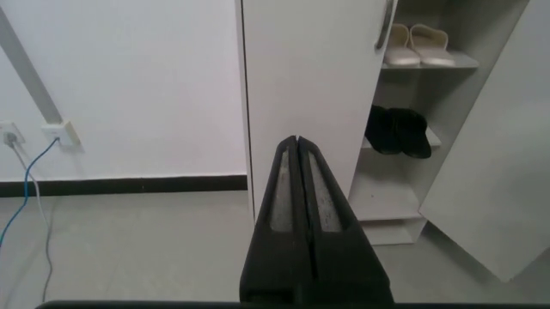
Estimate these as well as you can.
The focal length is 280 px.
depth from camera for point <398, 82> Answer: From the look of it, point <398, 82> is 0.883 m from the camera.
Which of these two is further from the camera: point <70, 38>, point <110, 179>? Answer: Checking point <70, 38> against point <110, 179>, the farther from the camera turns out to be point <110, 179>.
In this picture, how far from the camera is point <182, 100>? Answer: Point <182, 100> has a depth from the camera of 0.865 m.
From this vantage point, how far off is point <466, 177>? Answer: The range from the camera to point <466, 177> is 0.706 m.
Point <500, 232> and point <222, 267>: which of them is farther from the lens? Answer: Between point <500, 232> and point <222, 267>, the one lying at greater depth is point <222, 267>.
